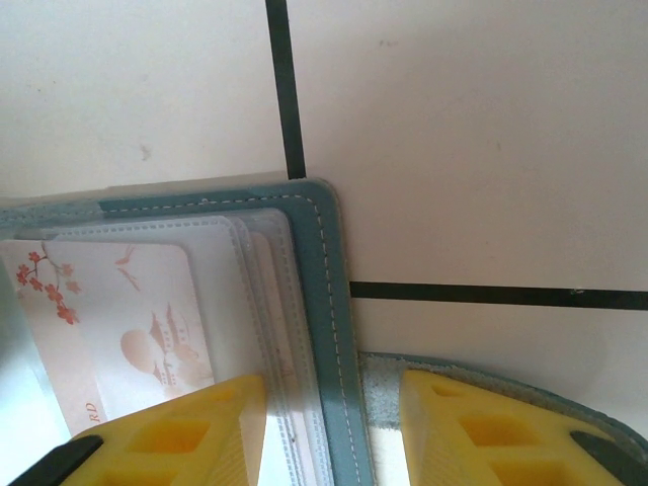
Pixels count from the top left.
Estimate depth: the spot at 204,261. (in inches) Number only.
3.4
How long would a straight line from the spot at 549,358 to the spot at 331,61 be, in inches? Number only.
2.9
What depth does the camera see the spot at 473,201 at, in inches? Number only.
2.9
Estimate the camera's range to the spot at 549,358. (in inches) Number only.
3.2
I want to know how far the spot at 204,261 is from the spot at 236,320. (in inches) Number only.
0.6
